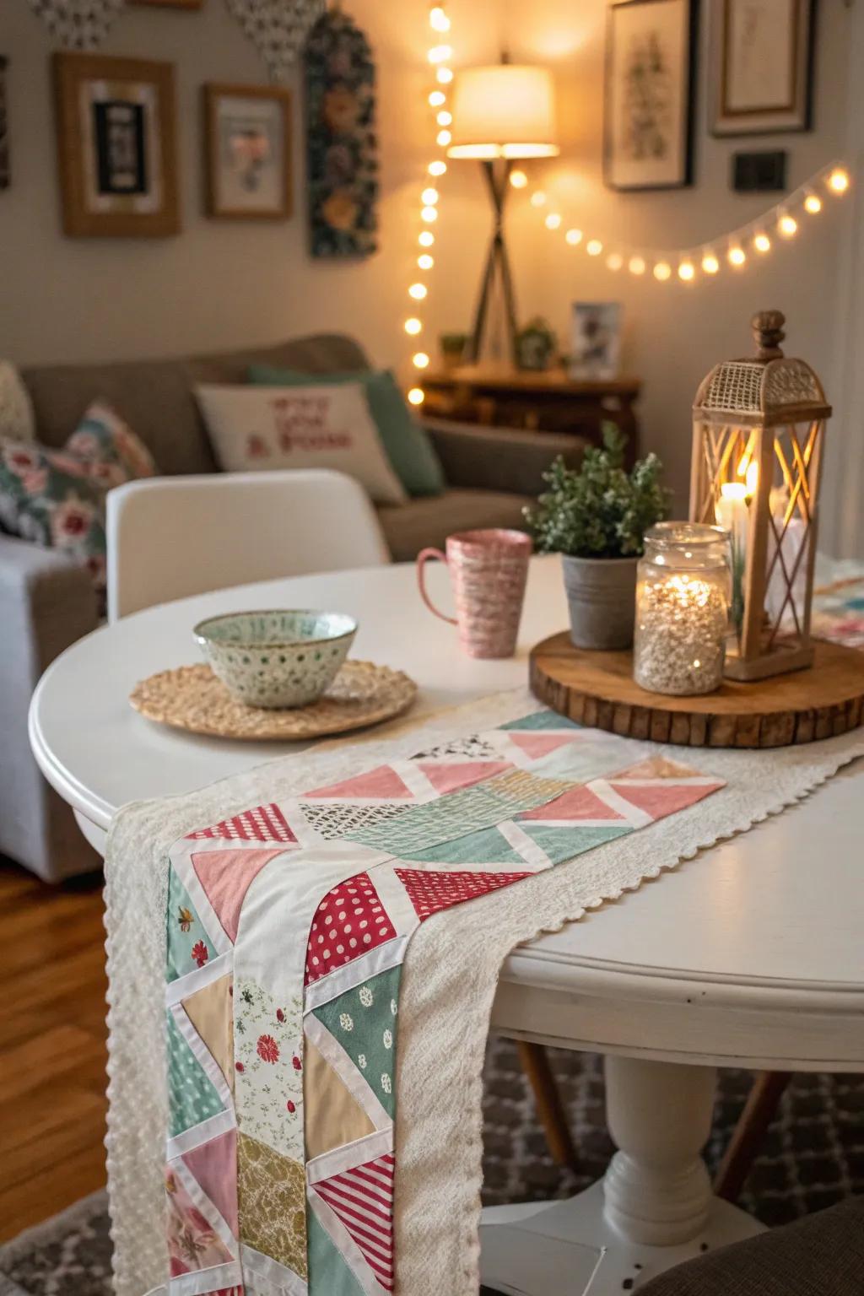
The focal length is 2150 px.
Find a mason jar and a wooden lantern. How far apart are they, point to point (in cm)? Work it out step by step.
Mason jar: at (682, 608), depth ≈ 208.0 cm
Wooden lantern: at (764, 495), depth ≈ 208.7 cm
Gap across the image ≈ 13.5 cm
Depth gap = 208.7 - 208.0 = 0.7 cm
Total distance = √(gap across the image² + depth gap²) = √(13.5² + 0.7²) = 13.5 cm
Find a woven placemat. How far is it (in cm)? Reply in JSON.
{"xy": [259, 723], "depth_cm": 210.9}
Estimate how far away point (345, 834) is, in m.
1.935
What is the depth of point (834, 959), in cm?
179.6
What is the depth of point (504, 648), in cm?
231.1
